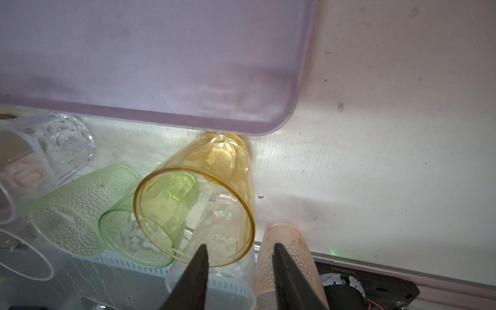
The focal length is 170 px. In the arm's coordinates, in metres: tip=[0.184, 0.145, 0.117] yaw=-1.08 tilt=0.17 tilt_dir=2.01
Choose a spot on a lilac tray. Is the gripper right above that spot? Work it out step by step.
Lilac tray: pixel (200, 65)
Going straight down, the gripper lands at: (252, 158)
Offset right in the picture ≈ -0.047 m
Offset up in the picture ≈ 0.085 m
Picture right, in the arm's axes = (cos(yaw), sin(yaw)) = (cos(-1.08), sin(-1.08)) = (0.471, -0.882)
Picture up, in the arm's axes = (-sin(yaw), cos(yaw)) = (0.882, 0.471)
Move = offset right · picture right + offset up · picture up = -0.047 · (0.471, -0.882) + 0.085 · (0.882, 0.471) = (0.053, 0.081) m
Goal = tip + move = (0.184, 0.145) + (0.053, 0.081) = (0.237, 0.226) m
Length of the move = √(0.053² + 0.081²) = 0.097 m
Lined up (within 0.02 m)? 0.097 ≥ 0.02, so no
